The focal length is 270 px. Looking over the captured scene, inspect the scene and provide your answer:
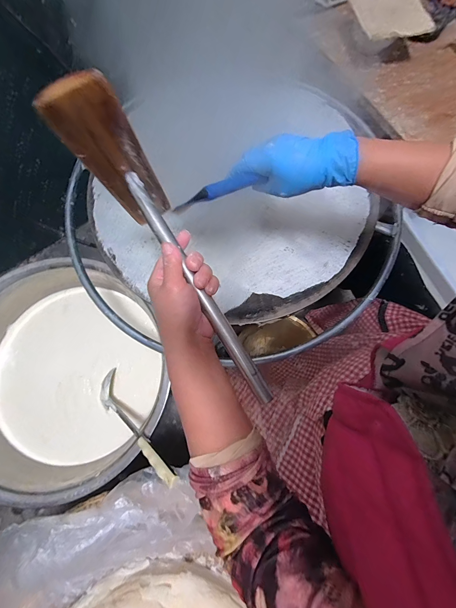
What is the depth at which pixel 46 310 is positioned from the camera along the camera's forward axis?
0.75 m

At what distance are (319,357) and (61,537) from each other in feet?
1.95

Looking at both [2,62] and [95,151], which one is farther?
[2,62]

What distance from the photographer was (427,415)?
0.756ft

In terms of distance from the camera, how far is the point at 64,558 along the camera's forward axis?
46.5 cm

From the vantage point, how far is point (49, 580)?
1.556 feet

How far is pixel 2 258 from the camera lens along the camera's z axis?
1.05 m

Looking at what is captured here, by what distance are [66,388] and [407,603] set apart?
0.78m

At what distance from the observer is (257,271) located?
0.51m

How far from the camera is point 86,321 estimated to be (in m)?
0.77

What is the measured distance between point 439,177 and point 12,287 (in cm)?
88.5

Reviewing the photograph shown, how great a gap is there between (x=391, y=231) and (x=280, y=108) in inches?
27.13

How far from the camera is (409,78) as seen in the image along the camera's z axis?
0.64 m

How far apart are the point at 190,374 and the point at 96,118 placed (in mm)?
240

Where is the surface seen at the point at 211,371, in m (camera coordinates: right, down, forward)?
(-0.017, 0.071, 0.287)

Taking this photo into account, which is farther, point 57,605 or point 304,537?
point 57,605

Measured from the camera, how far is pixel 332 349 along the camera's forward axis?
0.60m

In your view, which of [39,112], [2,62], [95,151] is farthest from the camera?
[2,62]

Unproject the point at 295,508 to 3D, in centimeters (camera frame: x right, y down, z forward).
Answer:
(6.8, 20.6, 27.4)

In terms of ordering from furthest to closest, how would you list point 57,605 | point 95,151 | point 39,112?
point 57,605
point 95,151
point 39,112

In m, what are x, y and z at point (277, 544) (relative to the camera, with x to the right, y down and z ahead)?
(0.043, 0.207, 0.234)

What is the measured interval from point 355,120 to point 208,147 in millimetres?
618

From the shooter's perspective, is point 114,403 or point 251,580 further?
point 114,403
